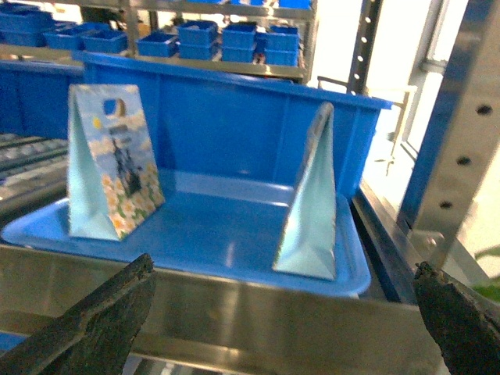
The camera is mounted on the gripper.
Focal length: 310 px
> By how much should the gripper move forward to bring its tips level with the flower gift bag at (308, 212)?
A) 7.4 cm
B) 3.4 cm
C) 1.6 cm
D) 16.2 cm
D
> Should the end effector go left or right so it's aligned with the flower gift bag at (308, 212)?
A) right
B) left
A
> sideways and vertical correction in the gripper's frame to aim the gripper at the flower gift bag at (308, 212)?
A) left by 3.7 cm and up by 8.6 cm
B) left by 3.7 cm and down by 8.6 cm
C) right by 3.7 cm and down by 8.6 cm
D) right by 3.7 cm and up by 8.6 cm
C
